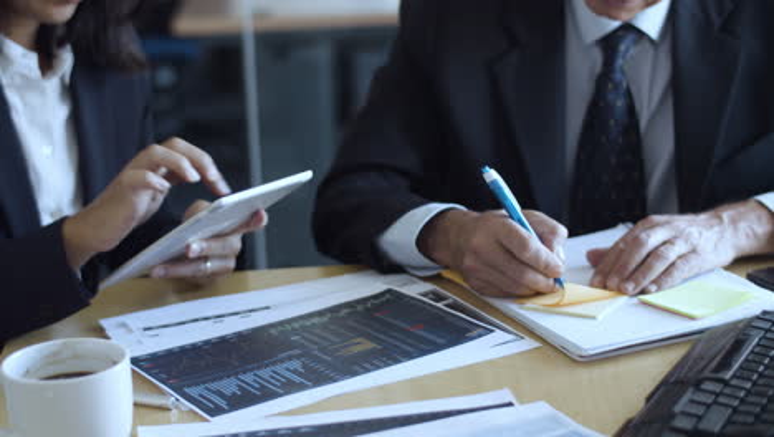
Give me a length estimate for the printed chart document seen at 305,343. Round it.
32 cm
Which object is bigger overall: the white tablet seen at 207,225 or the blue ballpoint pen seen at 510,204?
the white tablet
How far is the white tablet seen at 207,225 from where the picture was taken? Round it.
125 cm
